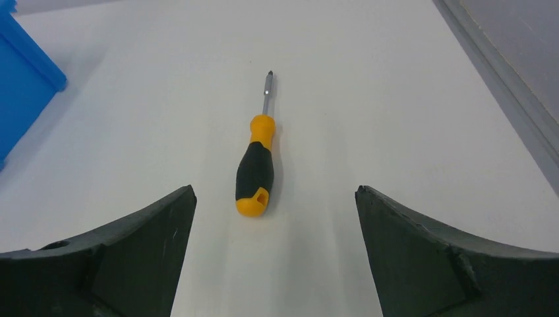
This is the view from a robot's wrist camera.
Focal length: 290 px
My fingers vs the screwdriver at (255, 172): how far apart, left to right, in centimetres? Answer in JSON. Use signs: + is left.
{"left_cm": 1.8}
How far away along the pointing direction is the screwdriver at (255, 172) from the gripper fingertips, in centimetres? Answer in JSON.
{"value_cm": 6.5}
